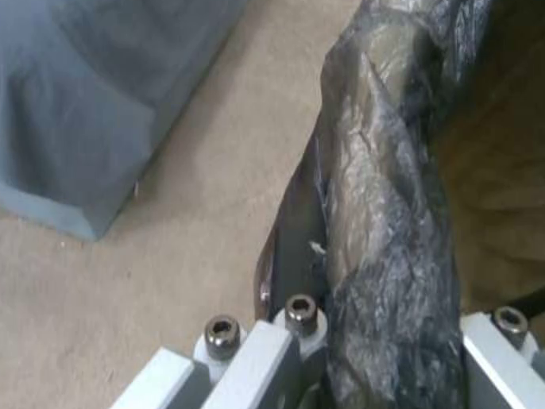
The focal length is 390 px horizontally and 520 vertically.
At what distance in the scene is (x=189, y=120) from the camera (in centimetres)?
77.1

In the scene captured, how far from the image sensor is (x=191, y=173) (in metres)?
0.695

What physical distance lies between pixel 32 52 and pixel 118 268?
10.38 inches

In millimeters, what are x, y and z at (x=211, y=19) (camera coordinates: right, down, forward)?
(-110, -255, 731)

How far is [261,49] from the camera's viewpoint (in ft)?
2.884

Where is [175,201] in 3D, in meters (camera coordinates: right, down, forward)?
(-0.159, -0.003, 0.662)

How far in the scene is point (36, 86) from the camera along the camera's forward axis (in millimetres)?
428

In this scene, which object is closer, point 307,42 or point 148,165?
point 148,165

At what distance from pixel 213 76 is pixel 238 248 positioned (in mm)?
356

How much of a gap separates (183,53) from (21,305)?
1.237ft

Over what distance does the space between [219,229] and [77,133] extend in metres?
0.231

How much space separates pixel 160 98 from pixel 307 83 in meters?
0.318

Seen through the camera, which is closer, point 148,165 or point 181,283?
point 181,283

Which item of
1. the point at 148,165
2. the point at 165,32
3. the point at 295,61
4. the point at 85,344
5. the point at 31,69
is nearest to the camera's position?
the point at 31,69

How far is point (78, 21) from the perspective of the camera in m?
0.456

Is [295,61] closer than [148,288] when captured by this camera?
No

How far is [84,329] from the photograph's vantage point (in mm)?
546

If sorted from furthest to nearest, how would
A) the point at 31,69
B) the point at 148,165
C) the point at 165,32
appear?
the point at 148,165
the point at 165,32
the point at 31,69

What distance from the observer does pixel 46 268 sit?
0.606 meters

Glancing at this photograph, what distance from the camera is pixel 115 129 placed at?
0.496 meters

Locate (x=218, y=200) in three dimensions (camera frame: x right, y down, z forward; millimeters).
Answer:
(-87, -4, 657)

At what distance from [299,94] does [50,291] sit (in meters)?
0.505

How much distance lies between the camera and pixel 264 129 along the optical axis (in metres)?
0.742
